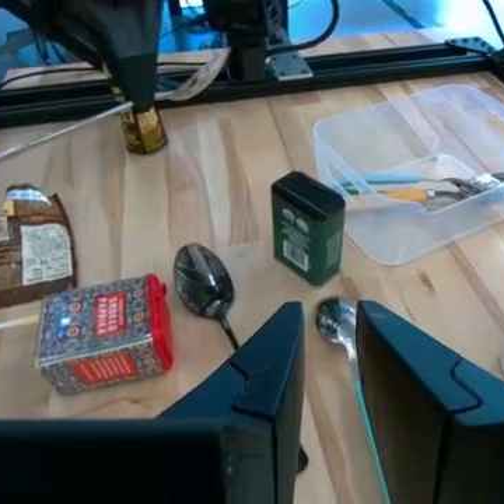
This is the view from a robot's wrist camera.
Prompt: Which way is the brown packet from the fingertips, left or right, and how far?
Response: Left 9.5in.

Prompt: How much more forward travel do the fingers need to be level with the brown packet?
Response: Approx. 10.6in.

